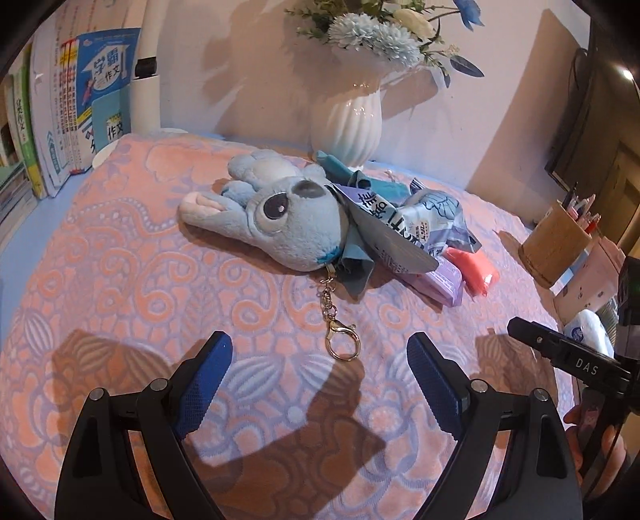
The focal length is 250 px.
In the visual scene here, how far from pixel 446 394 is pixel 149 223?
0.218m

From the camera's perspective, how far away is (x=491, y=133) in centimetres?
34.3

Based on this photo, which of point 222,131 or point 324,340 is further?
point 222,131

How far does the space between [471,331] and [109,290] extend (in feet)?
0.898

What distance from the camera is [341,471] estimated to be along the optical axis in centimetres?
9.1

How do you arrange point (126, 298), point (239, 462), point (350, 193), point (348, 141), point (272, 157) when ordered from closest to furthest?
point (239, 462) < point (126, 298) < point (350, 193) < point (272, 157) < point (348, 141)

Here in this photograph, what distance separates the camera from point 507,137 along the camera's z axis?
1.117 feet

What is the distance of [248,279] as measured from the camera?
15.9 cm

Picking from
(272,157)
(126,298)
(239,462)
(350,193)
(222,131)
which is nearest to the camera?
(239,462)

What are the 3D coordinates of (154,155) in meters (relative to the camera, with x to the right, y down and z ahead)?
(-0.186, -0.127, 0.214)

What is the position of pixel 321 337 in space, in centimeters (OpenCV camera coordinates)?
(0.3, 4.2, 14.4)

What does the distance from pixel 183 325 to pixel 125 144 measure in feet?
0.850

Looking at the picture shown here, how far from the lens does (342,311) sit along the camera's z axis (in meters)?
0.160

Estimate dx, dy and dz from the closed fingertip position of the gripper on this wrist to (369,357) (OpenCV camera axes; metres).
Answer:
(0.032, 0.021, 0.010)

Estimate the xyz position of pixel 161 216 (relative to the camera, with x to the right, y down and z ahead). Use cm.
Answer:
(-12.8, -4.2, 17.1)

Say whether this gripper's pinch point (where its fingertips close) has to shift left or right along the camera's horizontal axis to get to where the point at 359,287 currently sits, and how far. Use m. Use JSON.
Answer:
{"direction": "right", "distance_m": 0.029}

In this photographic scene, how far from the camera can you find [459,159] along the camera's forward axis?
1.295ft

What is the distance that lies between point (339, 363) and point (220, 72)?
0.407m

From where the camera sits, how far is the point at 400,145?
0.380 meters

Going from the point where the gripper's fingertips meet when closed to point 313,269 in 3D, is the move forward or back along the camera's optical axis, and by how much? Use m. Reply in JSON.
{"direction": "forward", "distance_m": 0.035}

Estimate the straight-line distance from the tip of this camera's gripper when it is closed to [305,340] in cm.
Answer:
1.4

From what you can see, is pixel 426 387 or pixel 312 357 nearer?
pixel 426 387

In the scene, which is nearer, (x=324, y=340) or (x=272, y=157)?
(x=324, y=340)

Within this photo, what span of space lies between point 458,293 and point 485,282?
0.164 ft

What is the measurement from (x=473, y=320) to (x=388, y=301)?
3.51 inches

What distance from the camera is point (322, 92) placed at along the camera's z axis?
0.306 metres

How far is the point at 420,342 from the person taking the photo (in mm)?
98
